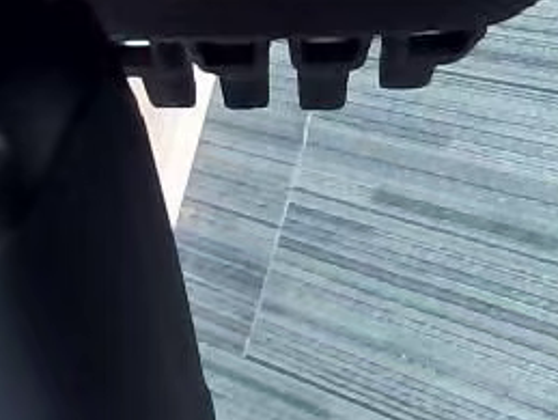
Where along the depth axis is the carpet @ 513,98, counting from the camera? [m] 0.572 m
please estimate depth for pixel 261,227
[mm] 652 mm
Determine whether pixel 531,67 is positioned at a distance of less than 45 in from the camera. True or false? true
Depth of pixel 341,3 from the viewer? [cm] 6.8 cm
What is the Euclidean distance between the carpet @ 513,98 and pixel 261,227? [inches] 10.3 in
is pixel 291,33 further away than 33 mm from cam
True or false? true
